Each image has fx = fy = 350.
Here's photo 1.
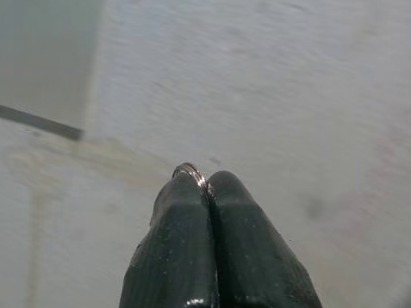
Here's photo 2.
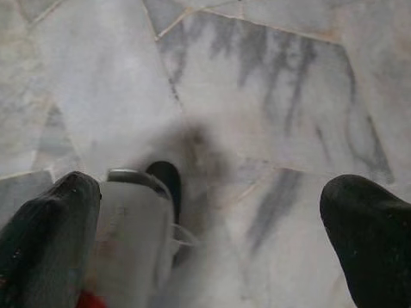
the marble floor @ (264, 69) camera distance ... 65 centimetres.
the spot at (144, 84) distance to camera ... 63 centimetres.
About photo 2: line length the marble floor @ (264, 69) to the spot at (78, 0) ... 36 centimetres.
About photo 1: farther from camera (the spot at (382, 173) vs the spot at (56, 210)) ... The spot at (56, 210).
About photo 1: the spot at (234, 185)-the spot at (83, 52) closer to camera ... The spot at (234, 185).
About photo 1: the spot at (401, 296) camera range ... 28 centimetres.
